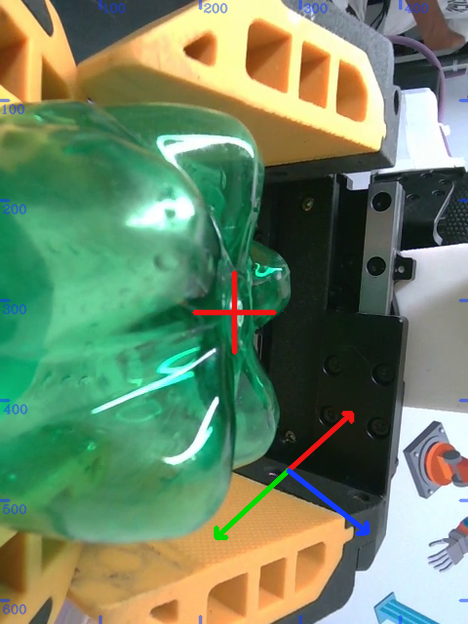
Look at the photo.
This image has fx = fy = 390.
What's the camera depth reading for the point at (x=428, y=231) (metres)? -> approx. 0.190m
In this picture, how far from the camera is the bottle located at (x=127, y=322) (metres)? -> approx. 0.053m
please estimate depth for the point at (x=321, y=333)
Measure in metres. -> approx. 0.123m
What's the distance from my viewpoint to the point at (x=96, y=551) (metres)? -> approx. 0.079m
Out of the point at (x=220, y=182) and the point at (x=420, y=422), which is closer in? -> the point at (x=220, y=182)
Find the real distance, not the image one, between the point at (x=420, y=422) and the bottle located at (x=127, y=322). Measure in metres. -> approx. 0.675m
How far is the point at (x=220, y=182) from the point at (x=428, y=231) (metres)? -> approx. 0.162m
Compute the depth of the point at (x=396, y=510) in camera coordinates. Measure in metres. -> approx. 0.634m
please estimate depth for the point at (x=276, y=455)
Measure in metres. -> approx. 0.132m
